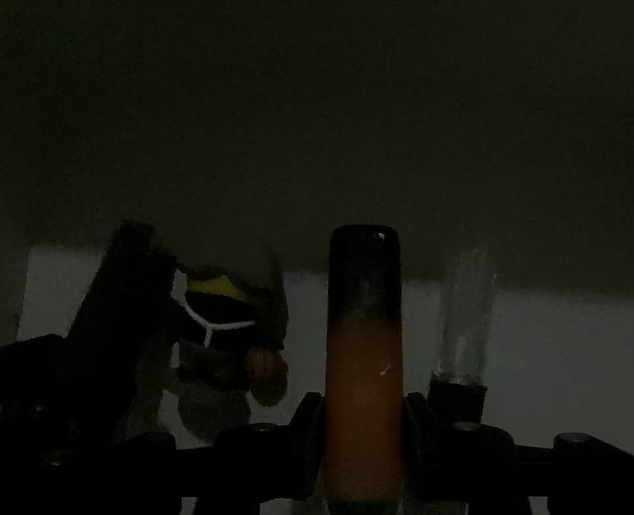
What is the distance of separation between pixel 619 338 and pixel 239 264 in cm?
15.4

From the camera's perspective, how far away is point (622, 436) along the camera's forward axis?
15.7 cm

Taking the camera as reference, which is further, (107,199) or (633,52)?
(107,199)

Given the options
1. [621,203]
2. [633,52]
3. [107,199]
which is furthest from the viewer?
[107,199]

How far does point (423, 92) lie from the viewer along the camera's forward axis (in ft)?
0.661

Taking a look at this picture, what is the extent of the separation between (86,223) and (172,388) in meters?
0.090

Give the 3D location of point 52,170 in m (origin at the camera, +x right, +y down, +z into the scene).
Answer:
(-0.138, -0.047, 0.231)

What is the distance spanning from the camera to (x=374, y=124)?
0.202 metres

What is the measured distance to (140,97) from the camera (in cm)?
22.9

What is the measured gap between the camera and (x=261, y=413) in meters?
0.187

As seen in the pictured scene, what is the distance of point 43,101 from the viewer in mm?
219

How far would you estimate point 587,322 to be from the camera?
0.555ft

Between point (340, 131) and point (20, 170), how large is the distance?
0.157 meters

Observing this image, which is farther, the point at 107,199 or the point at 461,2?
the point at 107,199

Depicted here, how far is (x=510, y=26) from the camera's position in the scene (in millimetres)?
158

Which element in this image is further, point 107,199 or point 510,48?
point 107,199

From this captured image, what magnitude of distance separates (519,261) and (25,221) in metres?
0.228

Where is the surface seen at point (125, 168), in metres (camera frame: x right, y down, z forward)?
(-0.091, -0.043, 0.221)

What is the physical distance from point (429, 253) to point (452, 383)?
0.051m

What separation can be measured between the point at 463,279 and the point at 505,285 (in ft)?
0.055

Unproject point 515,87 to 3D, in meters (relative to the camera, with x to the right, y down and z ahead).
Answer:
(0.083, -0.074, 0.193)

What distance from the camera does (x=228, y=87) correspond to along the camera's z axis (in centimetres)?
21.9

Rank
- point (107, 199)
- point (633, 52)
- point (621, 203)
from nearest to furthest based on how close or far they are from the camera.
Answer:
point (633, 52) < point (621, 203) < point (107, 199)
